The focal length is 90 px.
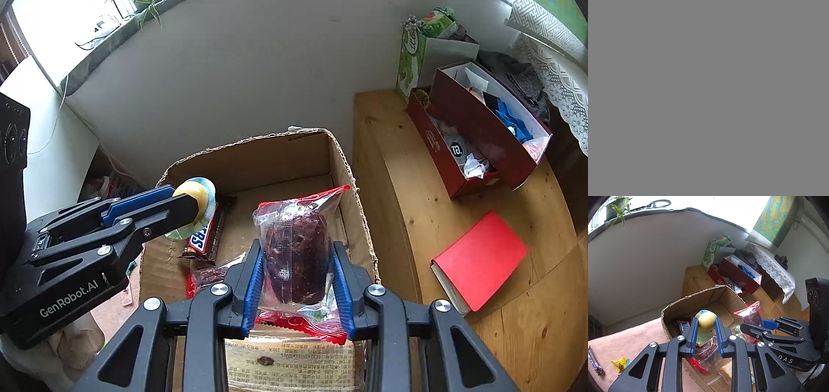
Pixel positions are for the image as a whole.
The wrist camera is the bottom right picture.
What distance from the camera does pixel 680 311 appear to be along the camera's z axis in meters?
0.18

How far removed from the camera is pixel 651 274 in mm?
540

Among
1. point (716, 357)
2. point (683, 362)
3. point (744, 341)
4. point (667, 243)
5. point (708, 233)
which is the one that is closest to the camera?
point (744, 341)

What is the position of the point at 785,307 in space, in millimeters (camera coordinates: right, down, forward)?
(1036, 151, 884)

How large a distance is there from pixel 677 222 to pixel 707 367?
0.60 meters

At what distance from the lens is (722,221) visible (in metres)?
0.48

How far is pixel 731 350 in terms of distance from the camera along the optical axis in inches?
2.66

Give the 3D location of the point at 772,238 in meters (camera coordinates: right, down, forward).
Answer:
(1.037, -0.901, 0.960)

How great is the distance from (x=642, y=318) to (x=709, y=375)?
2.961 ft

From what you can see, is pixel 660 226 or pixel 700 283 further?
pixel 700 283

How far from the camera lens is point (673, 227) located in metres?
0.38

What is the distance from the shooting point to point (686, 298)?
165mm

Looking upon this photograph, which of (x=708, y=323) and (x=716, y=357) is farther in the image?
(x=716, y=357)

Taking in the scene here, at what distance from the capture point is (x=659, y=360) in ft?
0.20

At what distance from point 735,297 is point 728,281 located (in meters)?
0.44

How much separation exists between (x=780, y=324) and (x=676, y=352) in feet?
0.57

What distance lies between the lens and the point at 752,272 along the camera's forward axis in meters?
0.68
